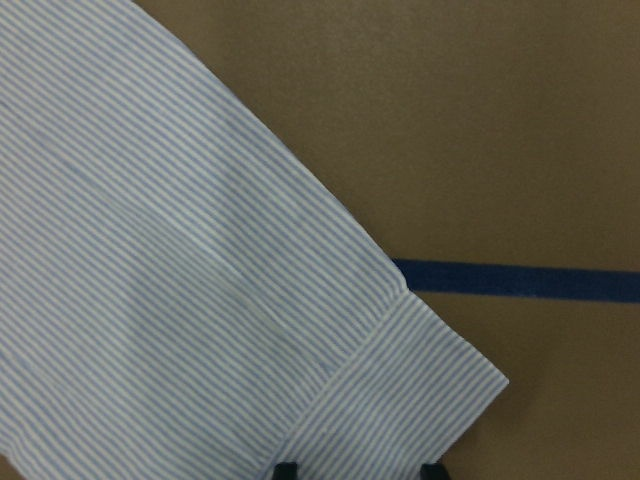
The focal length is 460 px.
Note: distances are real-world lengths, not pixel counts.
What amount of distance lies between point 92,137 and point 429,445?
145mm

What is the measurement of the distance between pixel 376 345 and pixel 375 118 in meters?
0.07

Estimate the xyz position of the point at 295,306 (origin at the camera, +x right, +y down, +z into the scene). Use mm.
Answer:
(-8, 22, 147)

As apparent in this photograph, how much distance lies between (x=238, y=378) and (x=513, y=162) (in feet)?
0.36

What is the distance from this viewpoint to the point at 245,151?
146 millimetres

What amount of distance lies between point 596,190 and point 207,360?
0.13 metres

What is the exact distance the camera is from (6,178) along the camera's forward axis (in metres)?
0.15

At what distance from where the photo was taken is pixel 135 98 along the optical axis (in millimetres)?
146

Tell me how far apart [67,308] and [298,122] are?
0.312ft

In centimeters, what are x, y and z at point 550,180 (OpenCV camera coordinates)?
(7.1, -1.8, 14.4)

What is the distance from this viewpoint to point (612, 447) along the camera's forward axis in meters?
0.15

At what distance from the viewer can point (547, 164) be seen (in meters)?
0.14

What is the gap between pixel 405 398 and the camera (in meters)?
0.15

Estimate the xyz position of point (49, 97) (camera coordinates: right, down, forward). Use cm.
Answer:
(-8.7, -4.5, 14.7)

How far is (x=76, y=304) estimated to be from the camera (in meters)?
0.15

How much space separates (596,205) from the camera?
144 millimetres

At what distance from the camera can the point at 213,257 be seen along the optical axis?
0.15 meters

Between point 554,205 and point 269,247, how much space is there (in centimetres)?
9.0
